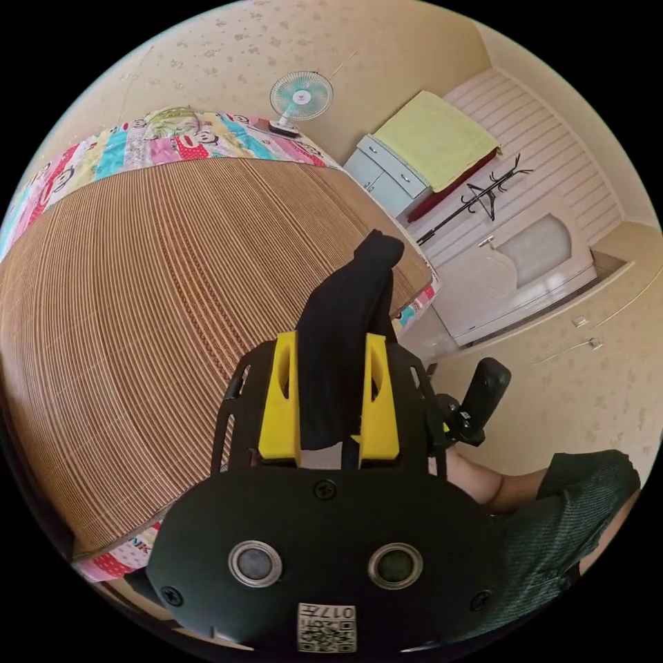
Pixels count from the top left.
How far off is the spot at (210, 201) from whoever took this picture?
approximately 16.9 inches

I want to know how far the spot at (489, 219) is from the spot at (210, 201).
approximately 109.9 inches

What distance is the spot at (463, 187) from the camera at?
approximately 63.1 inches

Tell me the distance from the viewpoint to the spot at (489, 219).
approximately 65.6 inches

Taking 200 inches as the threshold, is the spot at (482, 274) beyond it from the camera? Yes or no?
no

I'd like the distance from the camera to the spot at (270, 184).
approximately 23.9 inches

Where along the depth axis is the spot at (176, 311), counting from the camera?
approximately 12.0 inches

